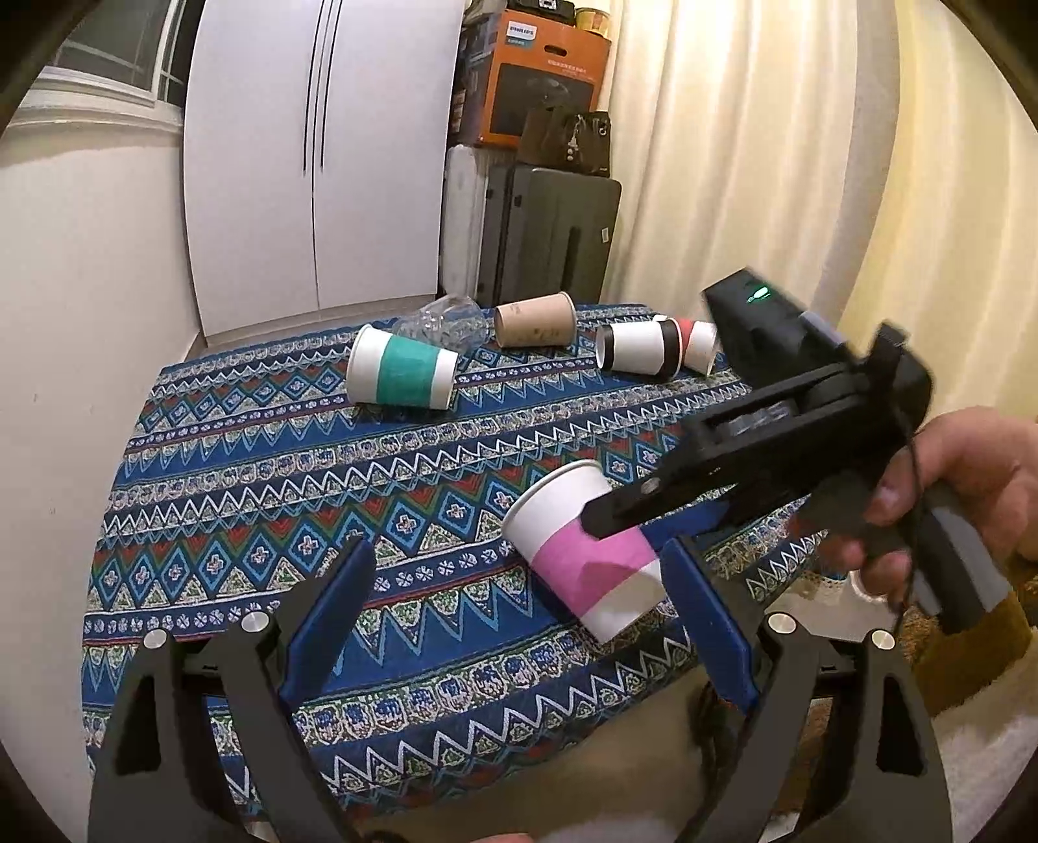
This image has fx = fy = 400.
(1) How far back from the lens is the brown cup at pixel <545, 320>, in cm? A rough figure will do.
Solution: 46 centimetres
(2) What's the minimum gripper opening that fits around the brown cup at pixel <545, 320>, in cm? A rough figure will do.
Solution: 6 centimetres
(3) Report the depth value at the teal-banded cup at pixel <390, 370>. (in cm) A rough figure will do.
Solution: 33 centimetres
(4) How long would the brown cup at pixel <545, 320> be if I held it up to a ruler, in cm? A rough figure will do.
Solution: 10 centimetres
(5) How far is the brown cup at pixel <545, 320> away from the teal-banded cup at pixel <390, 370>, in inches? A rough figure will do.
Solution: 8 inches
